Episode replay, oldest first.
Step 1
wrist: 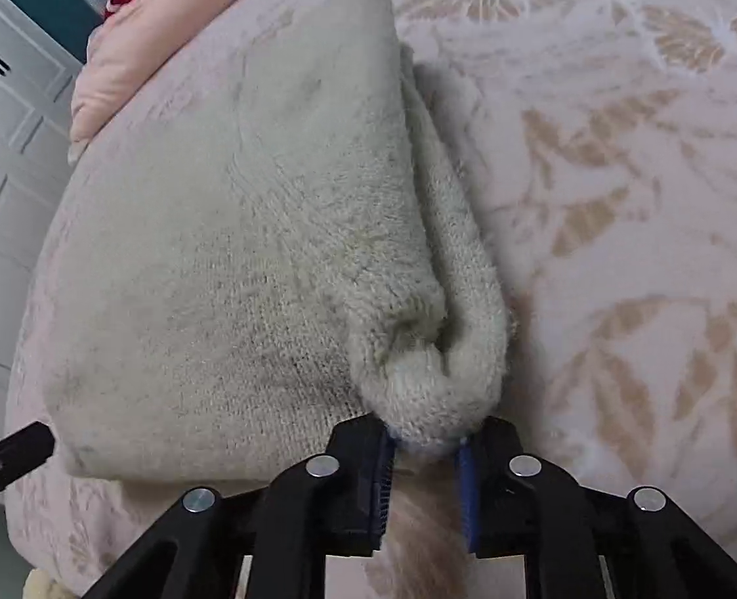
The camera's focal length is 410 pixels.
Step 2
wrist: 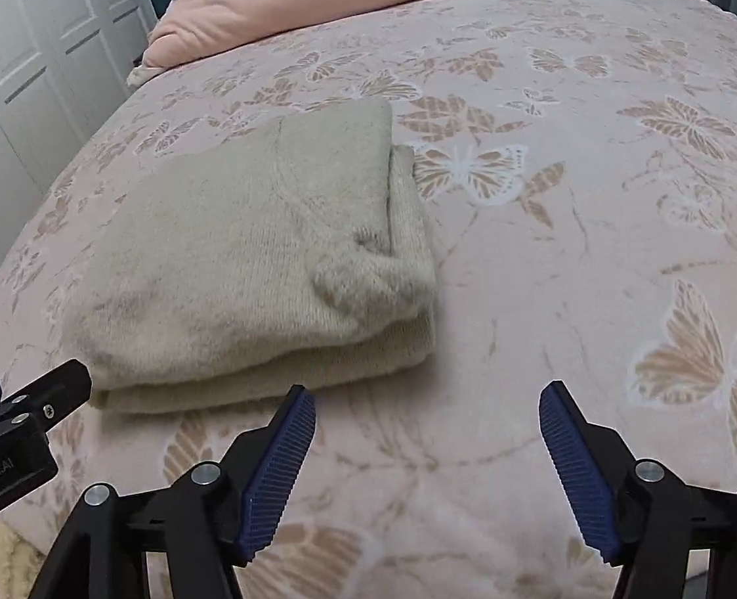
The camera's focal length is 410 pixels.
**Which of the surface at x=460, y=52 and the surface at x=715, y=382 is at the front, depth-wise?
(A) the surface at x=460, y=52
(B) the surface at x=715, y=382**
(B)

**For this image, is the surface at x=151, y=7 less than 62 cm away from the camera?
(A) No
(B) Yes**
(A)

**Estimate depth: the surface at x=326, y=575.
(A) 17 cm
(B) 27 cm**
(A)

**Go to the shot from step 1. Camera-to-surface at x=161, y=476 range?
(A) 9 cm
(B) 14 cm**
(B)

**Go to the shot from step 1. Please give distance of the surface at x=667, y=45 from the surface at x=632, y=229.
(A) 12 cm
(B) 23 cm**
(A)

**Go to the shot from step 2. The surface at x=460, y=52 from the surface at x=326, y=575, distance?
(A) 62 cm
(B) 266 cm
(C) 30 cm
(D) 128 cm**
(A)

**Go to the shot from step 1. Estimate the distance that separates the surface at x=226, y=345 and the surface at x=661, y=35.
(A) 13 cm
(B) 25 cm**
(B)

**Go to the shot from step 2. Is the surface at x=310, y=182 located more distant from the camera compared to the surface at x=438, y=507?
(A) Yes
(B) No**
(A)

